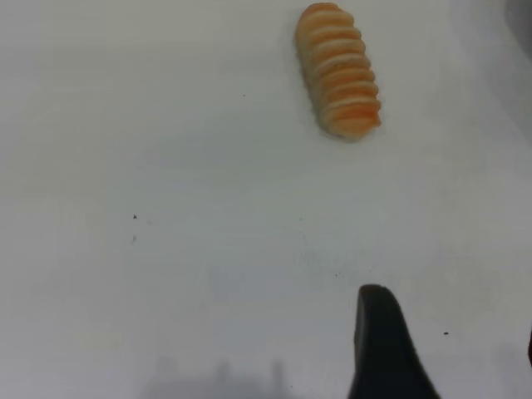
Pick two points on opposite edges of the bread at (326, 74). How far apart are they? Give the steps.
True span ≈ 7.0 cm
Edge pixels: (303, 82), (369, 60)
Span in pixels = √((369 - 303)² + (82 - 60)²) = 70 px
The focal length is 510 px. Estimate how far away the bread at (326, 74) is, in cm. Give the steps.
Distance from the camera = focal length · true span / span in pixels = 510 · 7.0 / 70 = 51.0 cm
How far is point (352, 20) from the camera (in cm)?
52.4
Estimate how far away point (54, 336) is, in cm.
43.9
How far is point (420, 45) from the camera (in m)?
0.554
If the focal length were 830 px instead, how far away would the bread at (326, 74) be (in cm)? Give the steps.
Distance from the camera = focal length · true span / span in pixels = 830 · 7.0 / 70 = 83.0 cm
